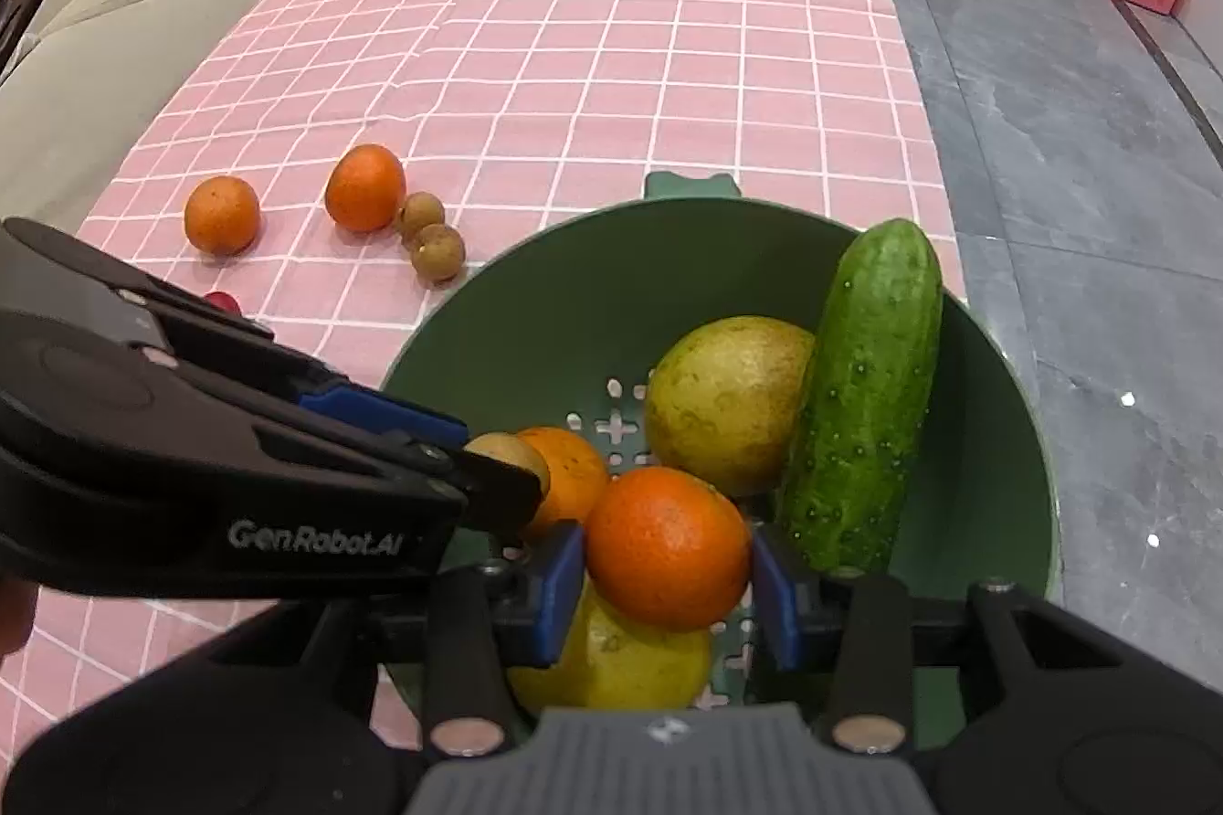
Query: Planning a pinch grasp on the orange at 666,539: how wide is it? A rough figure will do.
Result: 0.04 m
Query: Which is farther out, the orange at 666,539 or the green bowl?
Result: The green bowl
